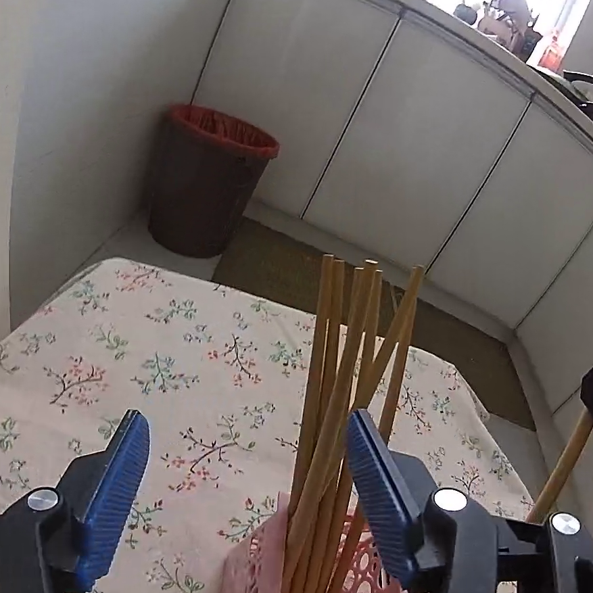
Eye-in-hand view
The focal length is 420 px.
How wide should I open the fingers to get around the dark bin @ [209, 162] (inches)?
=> approx. 9.0 in
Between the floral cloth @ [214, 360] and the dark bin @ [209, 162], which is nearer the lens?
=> the floral cloth
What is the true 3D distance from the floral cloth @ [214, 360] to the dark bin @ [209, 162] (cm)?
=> approx. 54.8 cm
